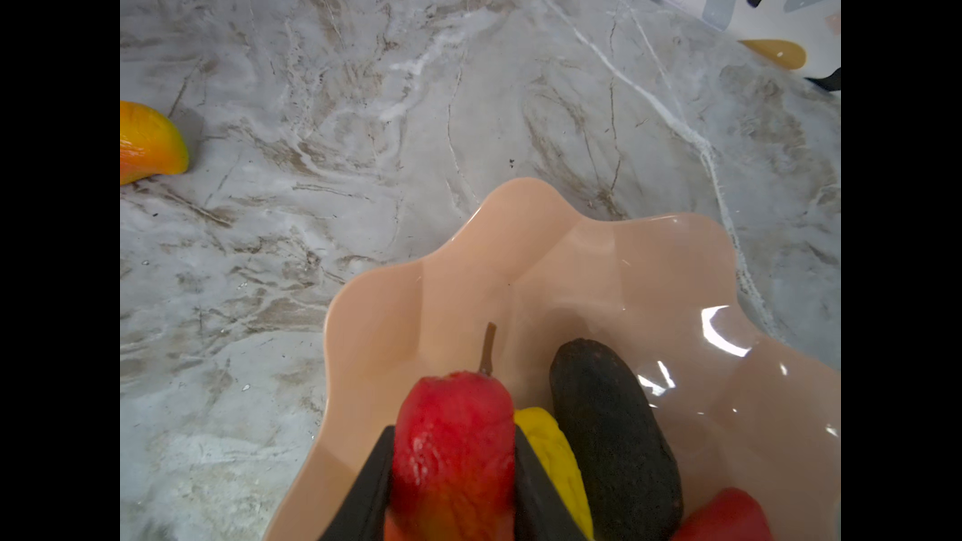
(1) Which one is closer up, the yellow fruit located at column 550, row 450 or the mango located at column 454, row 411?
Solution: The mango.
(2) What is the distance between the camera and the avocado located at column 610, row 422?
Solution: I'd say 14.9 cm.
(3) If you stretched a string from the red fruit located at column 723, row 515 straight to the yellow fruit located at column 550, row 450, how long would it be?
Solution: My estimate is 7.8 cm.
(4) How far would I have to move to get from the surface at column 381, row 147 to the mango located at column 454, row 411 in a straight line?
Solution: About 19.8 cm.
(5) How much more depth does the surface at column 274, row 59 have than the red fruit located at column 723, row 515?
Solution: My estimate is 8.0 cm.
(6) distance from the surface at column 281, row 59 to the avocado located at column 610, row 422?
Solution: The distance is about 32.0 cm.
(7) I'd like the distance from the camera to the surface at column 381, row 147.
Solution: Somewhere near 21.9 cm.
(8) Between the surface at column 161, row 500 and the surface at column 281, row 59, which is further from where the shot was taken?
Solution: It's the surface at column 281, row 59.
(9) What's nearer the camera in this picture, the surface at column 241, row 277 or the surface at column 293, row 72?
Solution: The surface at column 241, row 277 is the nearer one.
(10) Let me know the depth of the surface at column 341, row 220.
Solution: Roughly 20.1 cm.
